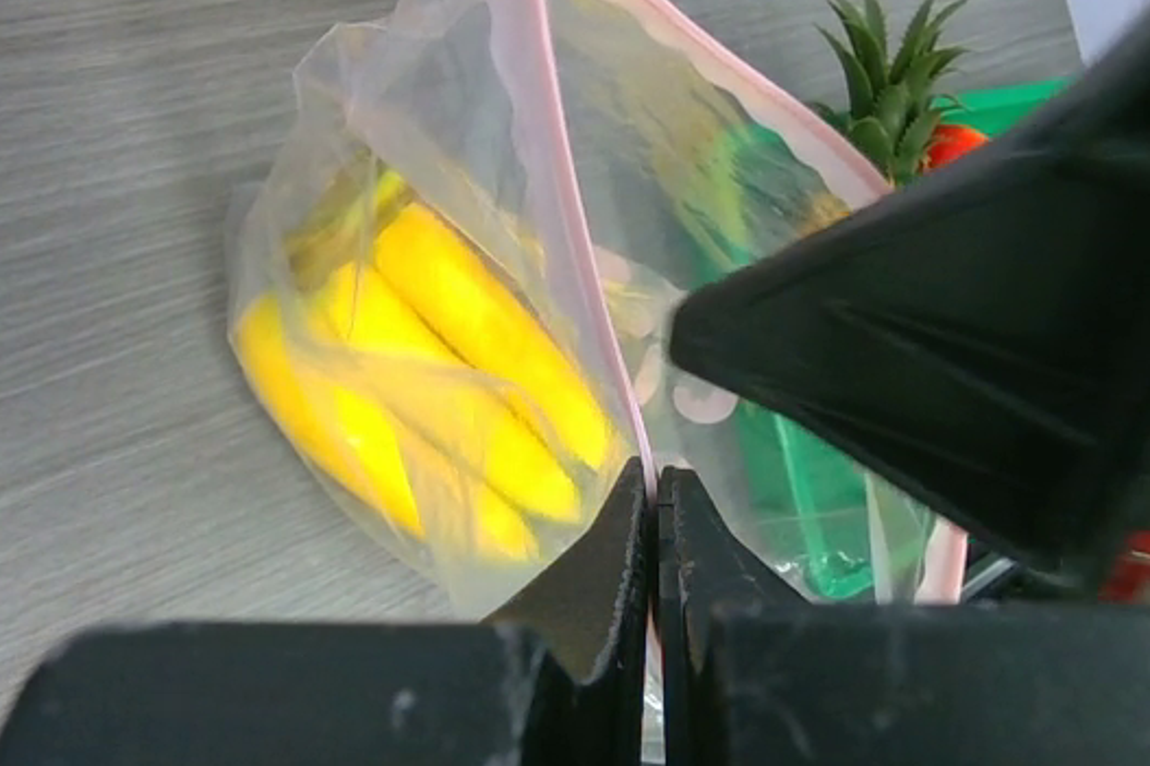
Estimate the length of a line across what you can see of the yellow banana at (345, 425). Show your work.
Real span ≈ 14.0 cm
Edges: (235, 328), (495, 558)
Apparent span = √((495 − 235)² + (558 − 328)²) = 347 px
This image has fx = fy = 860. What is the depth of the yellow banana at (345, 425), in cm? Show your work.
Distance = focal length × real span / apparent span = 860 × 14.0 / 347 = 34.7 cm
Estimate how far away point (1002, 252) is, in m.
0.122
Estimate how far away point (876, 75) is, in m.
0.422
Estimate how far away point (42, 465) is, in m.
0.322
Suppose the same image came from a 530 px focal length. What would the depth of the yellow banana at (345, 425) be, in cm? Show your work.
Distance = focal length × real span / apparent span = 530 × 14.0 / 347 = 21.4 cm
